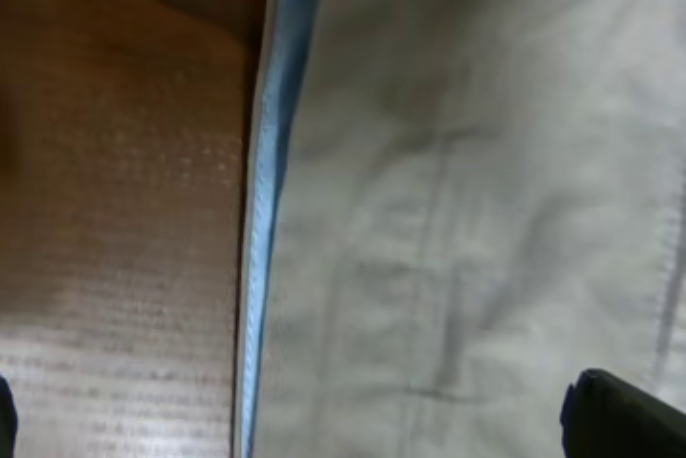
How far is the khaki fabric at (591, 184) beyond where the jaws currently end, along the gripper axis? about 81 mm
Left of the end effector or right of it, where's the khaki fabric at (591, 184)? right
